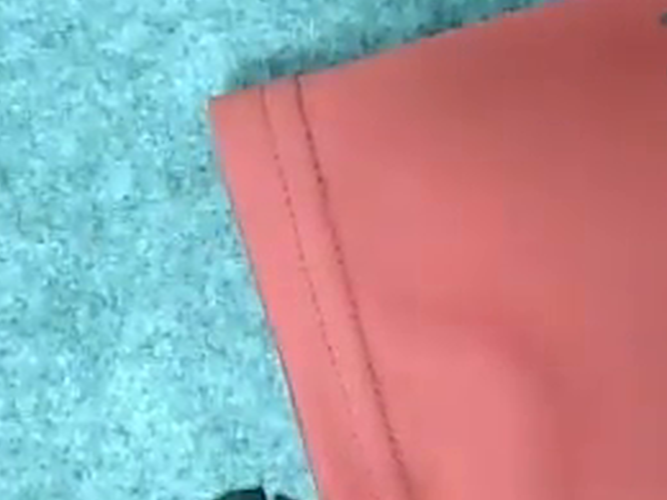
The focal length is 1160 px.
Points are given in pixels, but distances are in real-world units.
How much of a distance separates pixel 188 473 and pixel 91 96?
74 mm

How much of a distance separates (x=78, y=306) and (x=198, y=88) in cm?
4.7

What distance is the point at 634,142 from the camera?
209 millimetres

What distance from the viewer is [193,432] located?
22.3cm

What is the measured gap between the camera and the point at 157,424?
0.731 feet

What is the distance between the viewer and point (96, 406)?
22.3cm

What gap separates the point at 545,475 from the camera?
0.219m

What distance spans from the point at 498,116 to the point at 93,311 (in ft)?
0.276

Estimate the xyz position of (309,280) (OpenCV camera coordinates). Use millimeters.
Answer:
(-4, 6, 213)

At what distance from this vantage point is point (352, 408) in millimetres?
216

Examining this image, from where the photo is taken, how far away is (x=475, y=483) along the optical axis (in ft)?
0.720

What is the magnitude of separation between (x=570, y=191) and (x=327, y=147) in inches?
1.77

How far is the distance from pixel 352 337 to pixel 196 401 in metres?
0.034

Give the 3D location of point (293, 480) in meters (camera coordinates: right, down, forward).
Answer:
(-0.008, 0.045, 0.224)

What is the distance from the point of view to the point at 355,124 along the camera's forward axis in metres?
0.209

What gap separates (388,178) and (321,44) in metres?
0.027

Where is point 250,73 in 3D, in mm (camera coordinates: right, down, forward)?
(-15, -32, 214)

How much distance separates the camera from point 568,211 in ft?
0.693
